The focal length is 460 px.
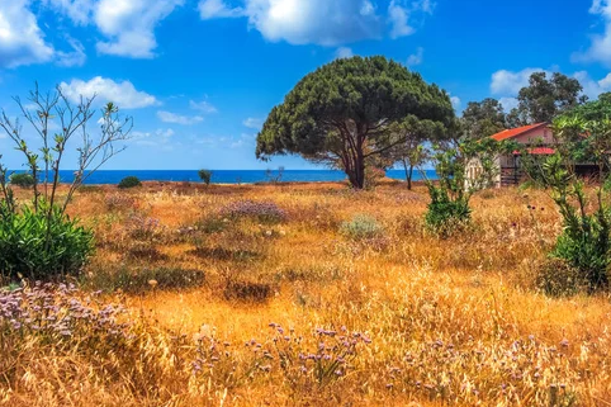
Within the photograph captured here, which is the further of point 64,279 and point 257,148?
point 257,148

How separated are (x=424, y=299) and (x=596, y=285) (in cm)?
275

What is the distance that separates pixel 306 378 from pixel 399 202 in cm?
1525

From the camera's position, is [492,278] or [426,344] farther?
[492,278]

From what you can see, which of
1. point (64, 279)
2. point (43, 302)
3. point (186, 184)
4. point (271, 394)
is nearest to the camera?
point (271, 394)

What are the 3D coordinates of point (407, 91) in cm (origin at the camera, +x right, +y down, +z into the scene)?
(620, -679, 2763)

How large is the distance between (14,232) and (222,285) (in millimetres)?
2986

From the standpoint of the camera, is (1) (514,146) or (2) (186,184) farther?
(2) (186,184)

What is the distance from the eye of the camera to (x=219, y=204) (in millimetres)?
16733

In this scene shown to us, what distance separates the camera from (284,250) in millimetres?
9492

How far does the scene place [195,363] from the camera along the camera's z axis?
3.48m

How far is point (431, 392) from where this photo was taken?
3.60m

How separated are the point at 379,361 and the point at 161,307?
294 cm

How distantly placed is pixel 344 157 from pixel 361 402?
28.3m

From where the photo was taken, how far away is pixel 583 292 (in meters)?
6.28

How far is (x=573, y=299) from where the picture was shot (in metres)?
5.98

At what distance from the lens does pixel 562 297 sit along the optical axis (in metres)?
6.09

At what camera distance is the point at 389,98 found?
1093 inches

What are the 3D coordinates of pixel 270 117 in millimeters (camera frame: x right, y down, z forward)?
(-2488, -6157, 32317)

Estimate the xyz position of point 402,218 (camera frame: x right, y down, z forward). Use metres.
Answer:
(2.70, 0.42, 12.79)

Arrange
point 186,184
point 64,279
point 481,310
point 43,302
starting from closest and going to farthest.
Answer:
point 43,302 < point 481,310 < point 64,279 < point 186,184

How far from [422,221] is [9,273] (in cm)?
931

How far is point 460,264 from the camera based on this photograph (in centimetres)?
821
